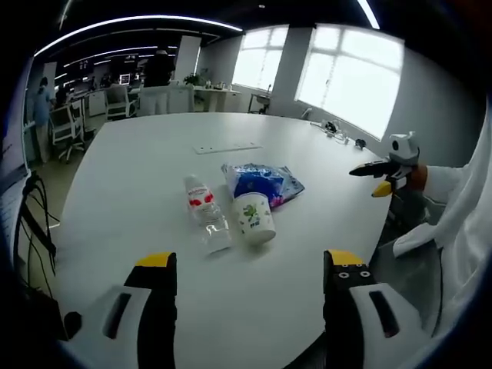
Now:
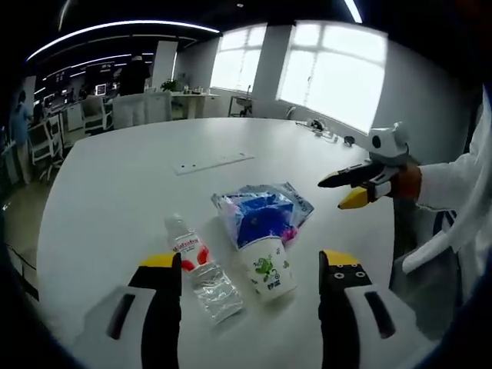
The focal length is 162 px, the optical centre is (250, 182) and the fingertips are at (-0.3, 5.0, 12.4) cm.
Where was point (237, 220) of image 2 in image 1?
[236, 178]
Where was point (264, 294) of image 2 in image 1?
[247, 232]
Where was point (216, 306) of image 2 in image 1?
[212, 238]
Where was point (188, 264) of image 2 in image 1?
[197, 201]
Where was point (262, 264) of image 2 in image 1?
[249, 209]
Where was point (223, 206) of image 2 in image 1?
[228, 171]
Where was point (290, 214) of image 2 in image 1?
[281, 186]
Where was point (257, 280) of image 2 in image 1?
[243, 221]
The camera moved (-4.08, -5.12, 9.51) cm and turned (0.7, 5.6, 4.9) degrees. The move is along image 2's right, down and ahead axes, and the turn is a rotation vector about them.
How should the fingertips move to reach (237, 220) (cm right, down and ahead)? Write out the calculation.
Match in image 1: (236, 178)
Lens distortion: small
Corrected for the turn = (236, 178) rotated by (-0.7, -5.6, -4.9) degrees = (220, 182)
Disparity in y = 182 - 220 = -38 px
Pixels from centre = 182 - 182 = 0 px
Depth = (focal length * move down - pixels from centre * move ahead) / disparity = (162 * (-5.12) - 0 * 9.51) / (-38) = (-829.44 - 0) / (-38) = -829.44 / (-38) = 21.8 cm
Right of the camera = (x - centre x) * depth / focal length = (237 - 250) * 21.8 / 162 = -1.7 cm
Down from the camera = (y - centre y) * depth / focal length = (220 - 182) * 21.8 / 162 = 5.1 cm
From the fingertips = (right, down, depth) - fingertips = (-1.7, 5.1, 21.8) - (-0.3, 5.0, 12.4) = (-1.4, 0.1, 9.4) cm
If I closed now, would that point be between the fingertips? no
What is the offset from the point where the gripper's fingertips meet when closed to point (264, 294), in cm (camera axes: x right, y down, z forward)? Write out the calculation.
Match in image 1: (247, 232)
Lens distortion: too large to triangulate
Estimated depth ≈ 16.7 cm
Right of the camera ≈ 1.7 cm
Down from the camera ≈ 13.9 cm
From the fingertips = (right, down, depth) - fingertips = (1.7, 13.9, 16.7) - (-0.3, 5.0, 12.4) = (2.0, 8.9, 4.3) cm
If I closed now, would that point be between the fingertips? no
